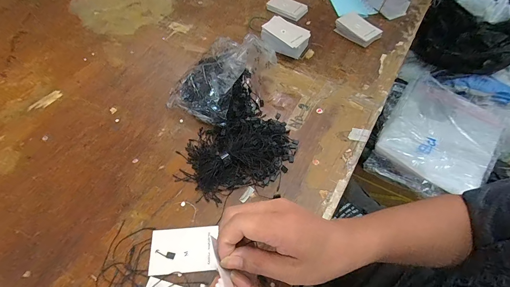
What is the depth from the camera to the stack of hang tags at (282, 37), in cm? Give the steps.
Edge pixels: (261, 26), (306, 48)
Actual size parallel to the image plane ≈ 9.8 cm
Size in the image = √((306 − 261)² + (48 − 26)²) = 50 px
Focal length ≈ 260 px
Depth = focal length × actual size / size in the image = 260 × 9.8 / 50 = 51.0 cm
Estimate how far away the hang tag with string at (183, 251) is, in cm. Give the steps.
Edge pixels: (149, 254), (212, 249)
Actual size parallel to the image plane ≈ 7.6 cm
Size in the image = √((212 − 149)² + (254 − 249)²) = 63 px
Depth = focal length × actual size / size in the image = 260 × 7.6 / 63 = 31.4 cm
